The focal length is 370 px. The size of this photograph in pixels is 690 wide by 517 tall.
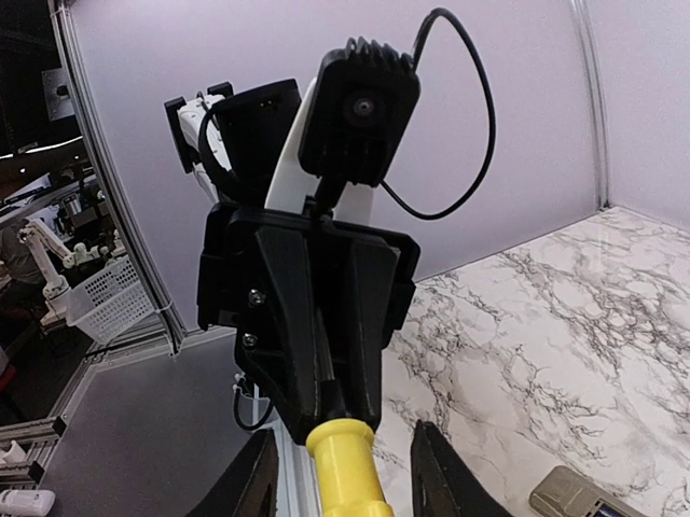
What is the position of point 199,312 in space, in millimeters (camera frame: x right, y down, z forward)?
(-65, 27, 169)

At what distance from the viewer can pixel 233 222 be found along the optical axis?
5.77 inches

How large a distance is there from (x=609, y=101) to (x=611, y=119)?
0.041 metres

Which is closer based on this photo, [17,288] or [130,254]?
[130,254]

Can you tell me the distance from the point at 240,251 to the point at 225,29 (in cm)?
55.8

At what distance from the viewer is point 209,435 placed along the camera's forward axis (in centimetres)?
42.9

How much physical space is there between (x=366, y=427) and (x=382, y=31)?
661mm

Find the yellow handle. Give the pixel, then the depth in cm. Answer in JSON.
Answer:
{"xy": [345, 466], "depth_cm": 7.9}

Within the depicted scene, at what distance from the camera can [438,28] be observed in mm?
589

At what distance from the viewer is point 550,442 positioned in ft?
0.958

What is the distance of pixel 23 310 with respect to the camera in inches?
94.11

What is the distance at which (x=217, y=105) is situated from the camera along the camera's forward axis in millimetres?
195

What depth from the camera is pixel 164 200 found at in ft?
2.000

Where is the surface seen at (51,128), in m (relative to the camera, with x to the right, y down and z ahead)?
(-0.610, -0.273, 0.601)

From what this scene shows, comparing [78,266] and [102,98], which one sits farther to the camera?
[78,266]

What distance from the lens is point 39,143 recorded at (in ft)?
1.901

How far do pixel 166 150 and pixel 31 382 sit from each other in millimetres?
2803

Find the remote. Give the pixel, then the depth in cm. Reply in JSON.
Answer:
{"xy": [574, 499], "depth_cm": 21.3}

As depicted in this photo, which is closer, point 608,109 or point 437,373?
point 437,373
